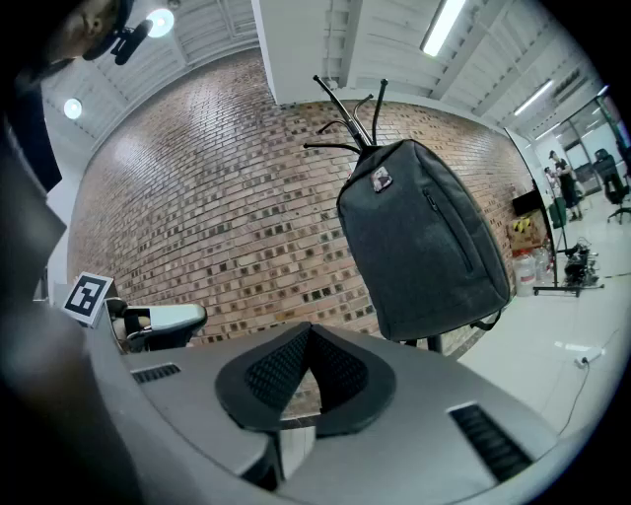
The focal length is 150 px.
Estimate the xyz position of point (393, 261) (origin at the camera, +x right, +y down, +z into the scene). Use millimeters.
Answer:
(161, 24, 270)

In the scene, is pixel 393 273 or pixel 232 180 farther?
pixel 232 180

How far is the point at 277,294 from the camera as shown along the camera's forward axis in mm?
818

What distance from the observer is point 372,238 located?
11.86 inches

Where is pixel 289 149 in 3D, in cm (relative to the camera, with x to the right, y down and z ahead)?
(-15.9, -72.1, 95.0)

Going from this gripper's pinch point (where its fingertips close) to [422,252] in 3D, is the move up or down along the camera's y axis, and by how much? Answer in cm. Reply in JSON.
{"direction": "up", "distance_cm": 4.7}

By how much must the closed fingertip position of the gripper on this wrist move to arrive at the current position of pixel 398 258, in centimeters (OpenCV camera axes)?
(17.4, -3.5, 15.5)

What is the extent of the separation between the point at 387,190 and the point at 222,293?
3.166 feet

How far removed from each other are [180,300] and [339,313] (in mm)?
1052

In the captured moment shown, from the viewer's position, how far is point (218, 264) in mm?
835

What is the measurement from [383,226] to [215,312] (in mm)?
1003

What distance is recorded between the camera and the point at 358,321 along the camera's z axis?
2.644 ft

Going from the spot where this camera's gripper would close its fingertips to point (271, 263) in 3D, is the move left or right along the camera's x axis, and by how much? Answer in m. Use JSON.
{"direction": "left", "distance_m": 0.223}

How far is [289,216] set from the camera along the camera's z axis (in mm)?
880

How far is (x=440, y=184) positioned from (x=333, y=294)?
72.7 centimetres

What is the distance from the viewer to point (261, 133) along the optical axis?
3.194 ft

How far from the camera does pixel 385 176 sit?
283 millimetres

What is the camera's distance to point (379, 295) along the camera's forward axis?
311mm

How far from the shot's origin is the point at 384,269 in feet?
0.949

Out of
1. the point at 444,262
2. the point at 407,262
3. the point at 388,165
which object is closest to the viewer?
the point at 444,262

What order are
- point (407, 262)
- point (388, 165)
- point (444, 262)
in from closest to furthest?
point (444, 262), point (407, 262), point (388, 165)

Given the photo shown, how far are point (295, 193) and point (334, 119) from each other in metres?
0.796

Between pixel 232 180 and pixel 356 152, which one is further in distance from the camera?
pixel 232 180

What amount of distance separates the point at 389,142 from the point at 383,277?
125.9 cm

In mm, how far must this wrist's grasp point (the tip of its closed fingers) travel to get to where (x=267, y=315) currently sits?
805

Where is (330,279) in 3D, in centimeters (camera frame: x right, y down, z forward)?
(10.9, 17.1, 83.5)

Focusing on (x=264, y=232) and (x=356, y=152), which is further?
(x=264, y=232)
